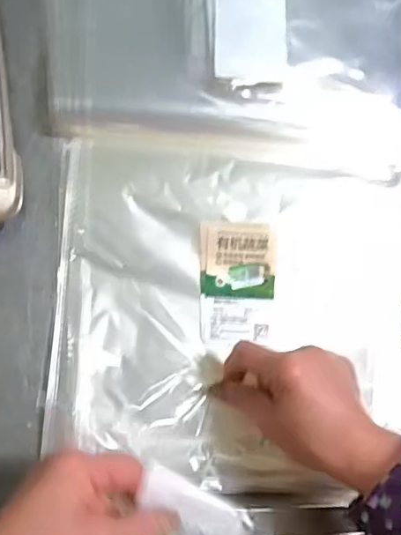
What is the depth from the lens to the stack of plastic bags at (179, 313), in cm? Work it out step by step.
Edge pixels: (52, 325), (400, 325)
Physical size across the view: about 26.4 cm
Size in the image = 400 - 52 = 348 px
Focal length: about 580 px
Depth = focal length * physical size / size in the image = 580 * 26.4 / 348 = 44.0 cm
